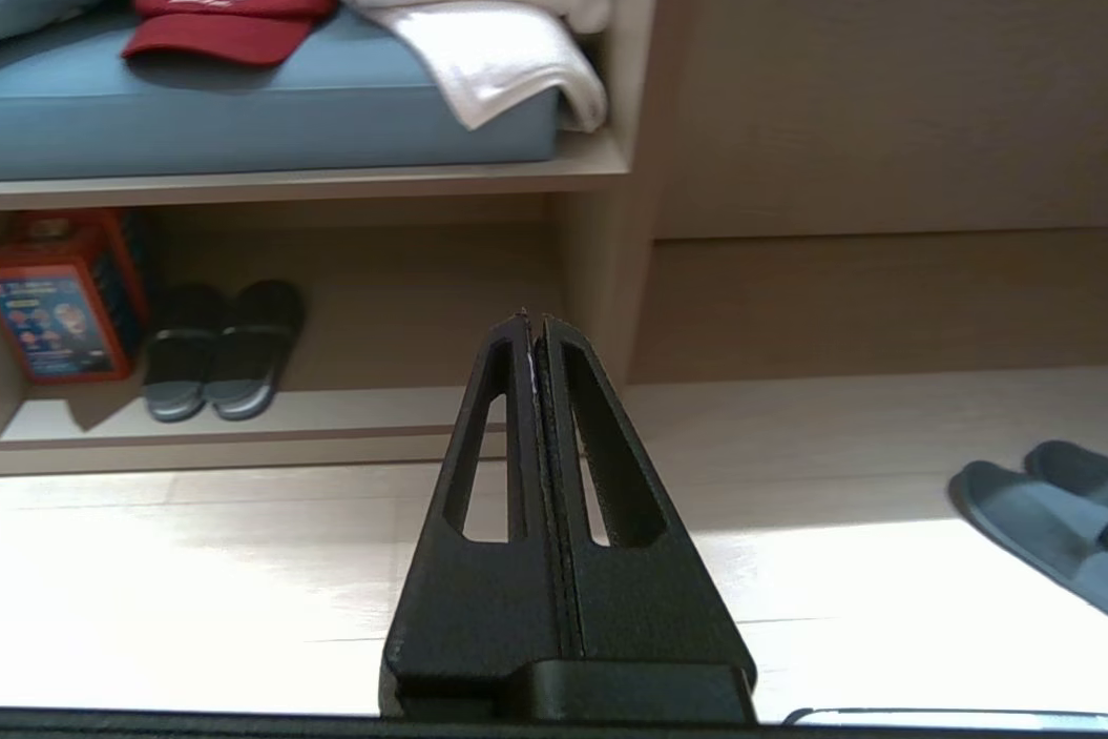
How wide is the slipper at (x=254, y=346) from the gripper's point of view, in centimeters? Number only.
10.3
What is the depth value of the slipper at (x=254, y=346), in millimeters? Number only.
973
